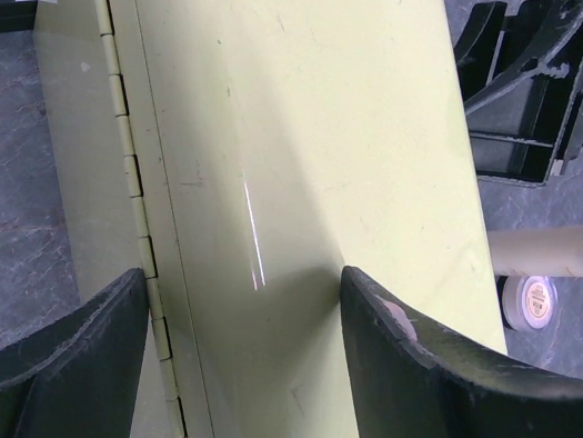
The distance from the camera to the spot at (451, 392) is 7cm.
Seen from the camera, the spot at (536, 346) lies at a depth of 53cm.
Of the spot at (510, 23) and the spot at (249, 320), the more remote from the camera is the spot at (510, 23).
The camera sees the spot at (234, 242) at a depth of 14cm.
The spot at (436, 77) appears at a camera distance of 19cm.
